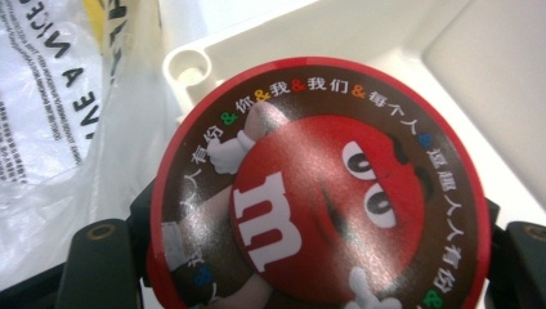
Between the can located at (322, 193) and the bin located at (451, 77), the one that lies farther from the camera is the bin.
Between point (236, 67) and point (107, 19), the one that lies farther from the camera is point (107, 19).
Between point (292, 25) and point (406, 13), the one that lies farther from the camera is point (406, 13).
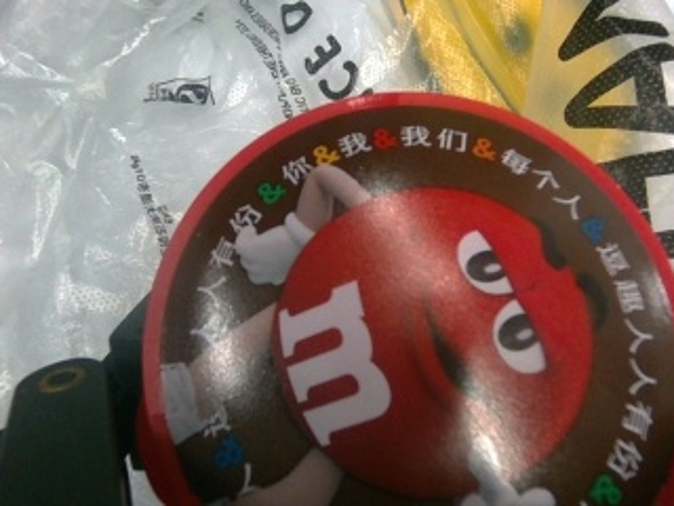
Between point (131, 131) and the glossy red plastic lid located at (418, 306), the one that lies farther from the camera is point (131, 131).
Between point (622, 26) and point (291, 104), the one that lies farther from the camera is point (291, 104).
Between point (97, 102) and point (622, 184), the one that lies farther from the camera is point (97, 102).
